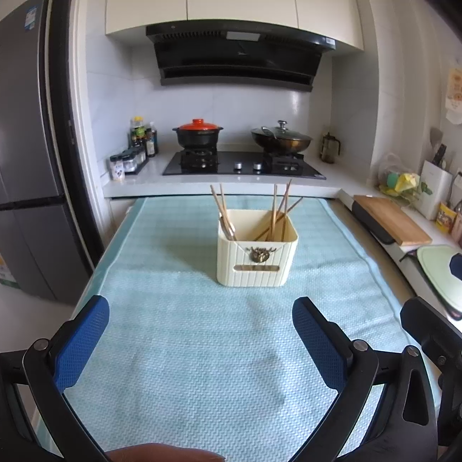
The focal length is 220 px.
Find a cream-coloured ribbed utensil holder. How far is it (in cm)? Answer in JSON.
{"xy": [247, 262], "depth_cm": 43.3}
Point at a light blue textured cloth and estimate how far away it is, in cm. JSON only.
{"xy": [194, 361], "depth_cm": 33.5}
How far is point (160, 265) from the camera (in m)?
0.54
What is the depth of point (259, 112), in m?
1.17
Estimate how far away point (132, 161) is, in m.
0.94
